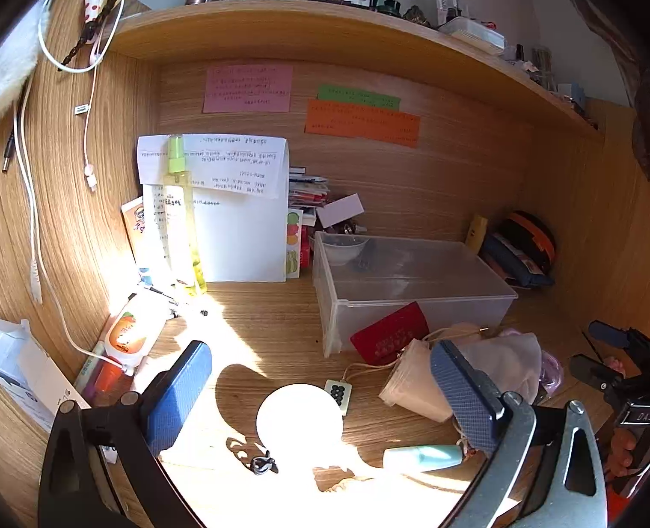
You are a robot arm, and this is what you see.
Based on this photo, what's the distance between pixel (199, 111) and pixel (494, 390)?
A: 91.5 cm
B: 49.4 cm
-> B
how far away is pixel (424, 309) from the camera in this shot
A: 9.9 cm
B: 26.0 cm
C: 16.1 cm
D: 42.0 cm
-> B
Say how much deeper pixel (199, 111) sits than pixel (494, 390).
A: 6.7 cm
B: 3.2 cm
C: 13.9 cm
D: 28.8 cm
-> D
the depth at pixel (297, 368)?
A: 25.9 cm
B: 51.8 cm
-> A
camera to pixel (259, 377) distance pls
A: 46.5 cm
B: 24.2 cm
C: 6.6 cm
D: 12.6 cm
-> B
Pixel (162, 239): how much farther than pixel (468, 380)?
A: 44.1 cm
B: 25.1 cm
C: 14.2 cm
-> B
